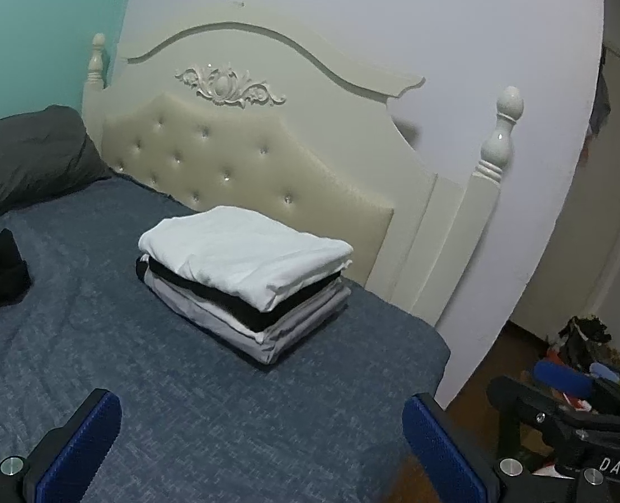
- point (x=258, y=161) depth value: 34.3 in.
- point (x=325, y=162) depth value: 32.0 in.
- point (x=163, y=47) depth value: 35.0 in.
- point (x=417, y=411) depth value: 4.1 in.
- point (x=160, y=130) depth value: 38.5 in.
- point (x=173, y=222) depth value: 25.7 in.
